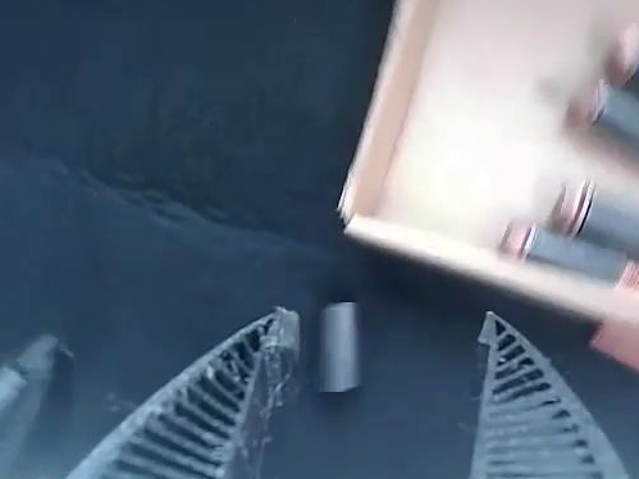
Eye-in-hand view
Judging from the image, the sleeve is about 38 mm long.
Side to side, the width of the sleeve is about 17 mm.
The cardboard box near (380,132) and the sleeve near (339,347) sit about 92 mm from each other.
